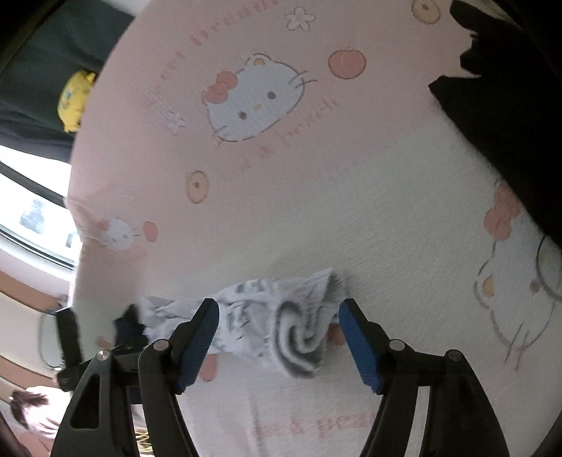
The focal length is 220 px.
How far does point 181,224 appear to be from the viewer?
41.0cm

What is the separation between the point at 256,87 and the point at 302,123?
11.4 centimetres

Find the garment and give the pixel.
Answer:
(281,316)

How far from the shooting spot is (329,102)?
0.259 metres

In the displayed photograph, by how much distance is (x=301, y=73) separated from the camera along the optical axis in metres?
0.274

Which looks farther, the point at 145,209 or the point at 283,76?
the point at 145,209

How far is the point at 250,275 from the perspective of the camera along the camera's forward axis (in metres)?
0.272

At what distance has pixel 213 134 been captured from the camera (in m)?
0.342

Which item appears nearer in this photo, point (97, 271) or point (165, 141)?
point (165, 141)

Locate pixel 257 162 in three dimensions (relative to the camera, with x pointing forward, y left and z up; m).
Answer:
(0.318, 0.036, 0.121)

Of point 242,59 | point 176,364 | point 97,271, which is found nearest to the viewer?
point 176,364

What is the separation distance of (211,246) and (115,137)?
36.3cm

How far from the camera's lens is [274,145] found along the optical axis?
0.306 meters

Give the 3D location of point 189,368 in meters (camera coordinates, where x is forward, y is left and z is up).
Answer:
(0.068, 0.036, -0.050)

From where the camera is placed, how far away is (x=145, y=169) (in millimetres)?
403

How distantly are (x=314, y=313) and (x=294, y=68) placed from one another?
1.173 ft

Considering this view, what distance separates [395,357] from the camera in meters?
0.064

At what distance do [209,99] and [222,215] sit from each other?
216 millimetres
